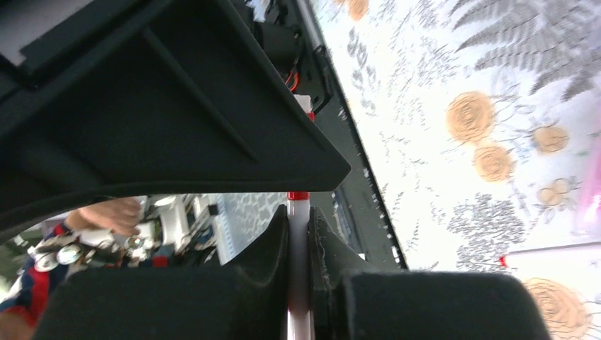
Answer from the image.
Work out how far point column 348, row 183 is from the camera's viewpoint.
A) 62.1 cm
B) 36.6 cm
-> B)
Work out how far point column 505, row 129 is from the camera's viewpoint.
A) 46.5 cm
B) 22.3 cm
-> B)
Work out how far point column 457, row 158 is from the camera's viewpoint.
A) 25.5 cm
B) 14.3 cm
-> A)
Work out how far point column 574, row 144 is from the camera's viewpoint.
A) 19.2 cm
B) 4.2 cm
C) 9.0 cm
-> A)
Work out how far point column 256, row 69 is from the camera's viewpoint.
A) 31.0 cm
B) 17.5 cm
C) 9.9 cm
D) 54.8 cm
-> C)
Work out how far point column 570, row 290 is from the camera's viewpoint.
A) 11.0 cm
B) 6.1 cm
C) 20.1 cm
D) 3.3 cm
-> C)
